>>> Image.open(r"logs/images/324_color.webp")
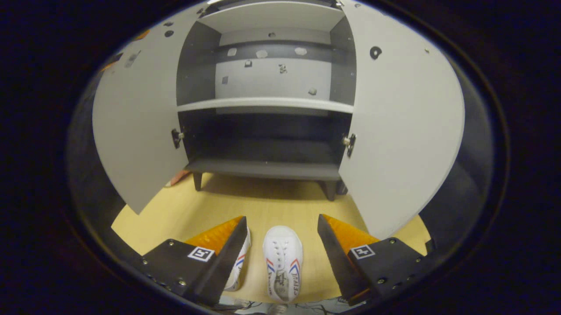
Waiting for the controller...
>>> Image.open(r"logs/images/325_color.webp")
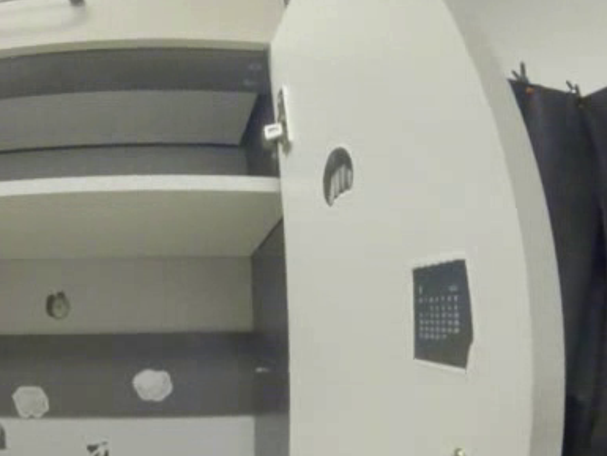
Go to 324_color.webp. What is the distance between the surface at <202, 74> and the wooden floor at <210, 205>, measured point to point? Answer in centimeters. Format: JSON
{"estimate_cm": 53.1}

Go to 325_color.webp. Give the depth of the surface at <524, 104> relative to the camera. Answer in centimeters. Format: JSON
{"estimate_cm": 108.5}

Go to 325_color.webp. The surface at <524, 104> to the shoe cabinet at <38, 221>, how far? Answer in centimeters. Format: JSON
{"estimate_cm": 105.5}

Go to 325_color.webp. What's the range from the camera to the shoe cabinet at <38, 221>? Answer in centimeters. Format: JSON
{"estimate_cm": 45.8}

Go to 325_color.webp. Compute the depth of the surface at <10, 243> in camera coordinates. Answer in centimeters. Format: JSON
{"estimate_cm": 52.4}

